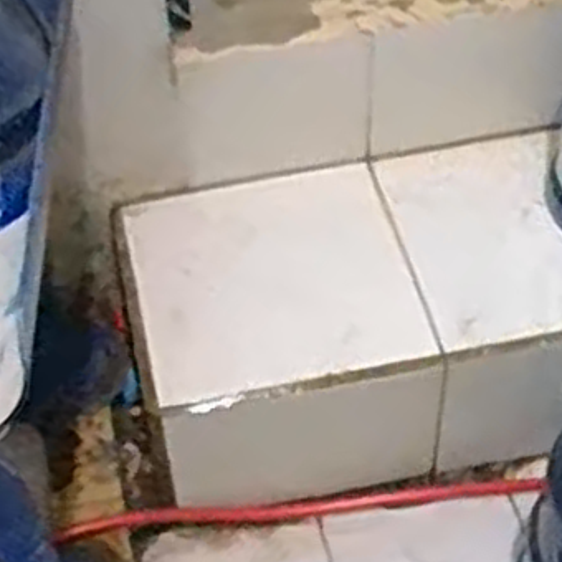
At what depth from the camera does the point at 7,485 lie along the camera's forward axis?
5.418 feet

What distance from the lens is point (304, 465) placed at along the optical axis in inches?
64.51

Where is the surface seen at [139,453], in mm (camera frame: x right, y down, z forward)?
(-221, 270, 1711)

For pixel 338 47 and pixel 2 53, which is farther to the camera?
pixel 338 47

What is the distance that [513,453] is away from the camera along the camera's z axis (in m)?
1.74

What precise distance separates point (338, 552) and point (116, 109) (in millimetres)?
734

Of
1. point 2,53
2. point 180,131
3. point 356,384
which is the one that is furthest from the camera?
point 180,131

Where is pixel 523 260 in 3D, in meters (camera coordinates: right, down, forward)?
(0.355, -0.029, 1.649)

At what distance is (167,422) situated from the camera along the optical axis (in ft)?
5.01

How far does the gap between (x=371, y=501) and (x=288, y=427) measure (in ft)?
0.69

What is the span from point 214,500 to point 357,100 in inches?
25.37

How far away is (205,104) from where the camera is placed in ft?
5.53

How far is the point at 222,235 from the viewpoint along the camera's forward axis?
1.77 meters

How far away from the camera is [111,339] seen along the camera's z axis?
71.72 inches

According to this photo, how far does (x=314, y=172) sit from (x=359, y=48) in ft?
0.69

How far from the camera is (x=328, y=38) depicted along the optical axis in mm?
1652

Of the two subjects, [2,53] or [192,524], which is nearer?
[2,53]

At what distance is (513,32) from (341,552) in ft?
2.69

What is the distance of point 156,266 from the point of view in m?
1.76

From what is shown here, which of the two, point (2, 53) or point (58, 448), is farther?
point (58, 448)

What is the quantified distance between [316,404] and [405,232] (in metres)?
0.33

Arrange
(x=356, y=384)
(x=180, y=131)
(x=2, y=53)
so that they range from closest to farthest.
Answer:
(x=2, y=53) < (x=356, y=384) < (x=180, y=131)

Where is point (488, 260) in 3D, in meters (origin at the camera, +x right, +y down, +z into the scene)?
(0.307, -0.029, 1.661)
